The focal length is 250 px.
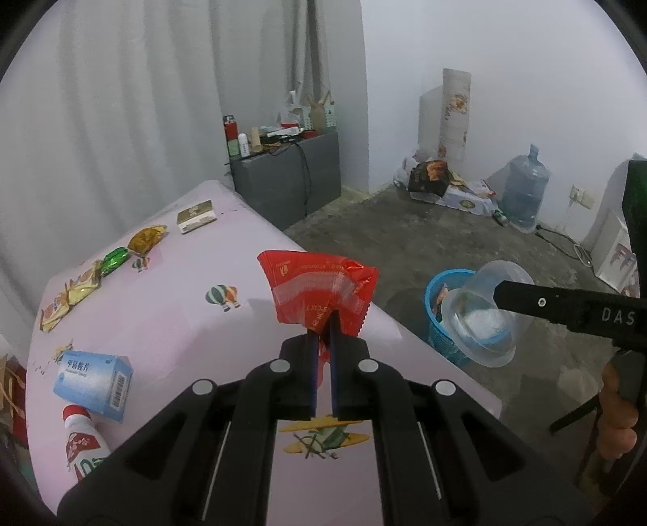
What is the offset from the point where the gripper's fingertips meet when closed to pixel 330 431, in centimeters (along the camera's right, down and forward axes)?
(0.5, 10.3, 3.5)

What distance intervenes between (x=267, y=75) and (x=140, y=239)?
116.0cm

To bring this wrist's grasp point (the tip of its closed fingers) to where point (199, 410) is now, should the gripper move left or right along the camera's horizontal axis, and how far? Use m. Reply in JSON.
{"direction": "left", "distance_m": 0.033}

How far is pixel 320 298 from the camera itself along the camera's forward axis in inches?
4.52

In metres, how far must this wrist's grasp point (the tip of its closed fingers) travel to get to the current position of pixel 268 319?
0.144

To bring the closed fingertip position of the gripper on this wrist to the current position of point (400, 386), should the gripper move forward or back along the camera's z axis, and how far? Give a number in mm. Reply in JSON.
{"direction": "back", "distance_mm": 67}

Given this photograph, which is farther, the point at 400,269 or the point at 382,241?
the point at 382,241

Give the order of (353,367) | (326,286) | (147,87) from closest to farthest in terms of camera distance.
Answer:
(353,367), (326,286), (147,87)

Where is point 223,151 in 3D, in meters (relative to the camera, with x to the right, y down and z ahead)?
(-0.451, -0.479, 0.967)

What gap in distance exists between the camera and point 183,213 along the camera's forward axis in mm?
419

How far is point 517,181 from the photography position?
102.2 cm

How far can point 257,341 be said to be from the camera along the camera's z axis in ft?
0.780

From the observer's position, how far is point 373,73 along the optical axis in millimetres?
1014

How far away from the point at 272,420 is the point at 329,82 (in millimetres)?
1535

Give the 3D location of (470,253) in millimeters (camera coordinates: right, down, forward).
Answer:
(669, -27, 1003)

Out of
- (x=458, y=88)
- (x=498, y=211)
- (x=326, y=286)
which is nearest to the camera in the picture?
(x=326, y=286)

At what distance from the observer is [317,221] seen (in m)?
1.277

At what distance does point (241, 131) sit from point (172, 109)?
1.363 ft

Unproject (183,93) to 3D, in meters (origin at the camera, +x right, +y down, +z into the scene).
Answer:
(-0.563, -0.662, 0.712)

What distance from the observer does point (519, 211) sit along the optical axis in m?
1.081

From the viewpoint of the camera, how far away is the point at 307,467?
142 millimetres

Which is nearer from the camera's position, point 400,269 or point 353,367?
point 353,367

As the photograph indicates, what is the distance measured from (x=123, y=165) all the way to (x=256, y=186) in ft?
1.982

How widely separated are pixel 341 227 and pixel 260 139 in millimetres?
590

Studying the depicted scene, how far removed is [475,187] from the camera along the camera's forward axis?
126.7 centimetres

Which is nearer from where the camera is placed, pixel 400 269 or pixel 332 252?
pixel 400 269

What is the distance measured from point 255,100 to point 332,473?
54.96 inches
